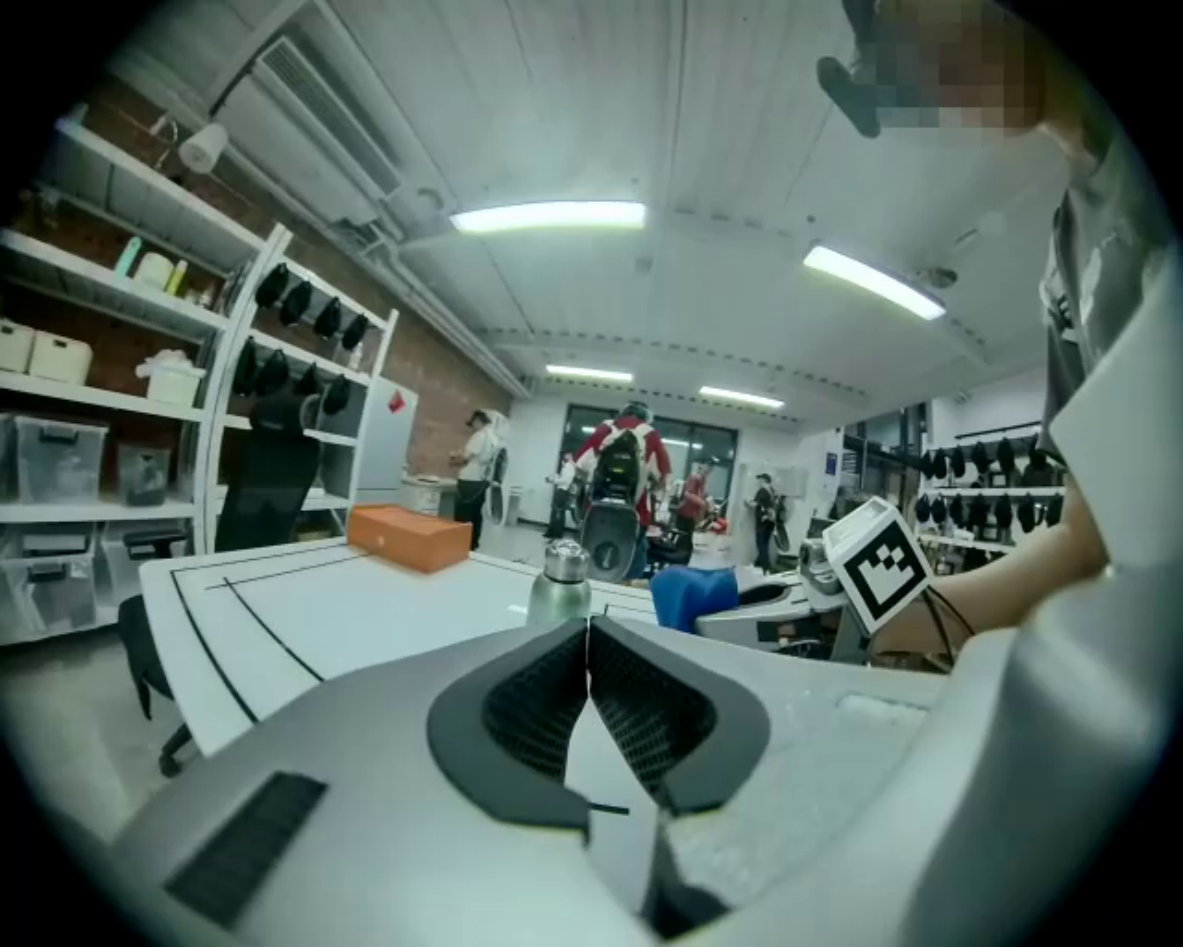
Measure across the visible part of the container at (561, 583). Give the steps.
Real size: about 6.3 cm
Edge pixels: (535, 582), (588, 582)
Size in pixels = 588 - 535 = 53 px
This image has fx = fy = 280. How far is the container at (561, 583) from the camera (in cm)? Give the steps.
Depth = focal length * real size / size in pixels = 280 * 6.3 / 53 = 33.3 cm
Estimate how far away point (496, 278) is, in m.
2.502
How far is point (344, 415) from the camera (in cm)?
161.5
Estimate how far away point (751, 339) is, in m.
2.782
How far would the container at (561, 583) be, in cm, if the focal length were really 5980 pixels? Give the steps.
Depth = focal length * real size / size in pixels = 5980 * 6.3 / 53 = 710.8 cm
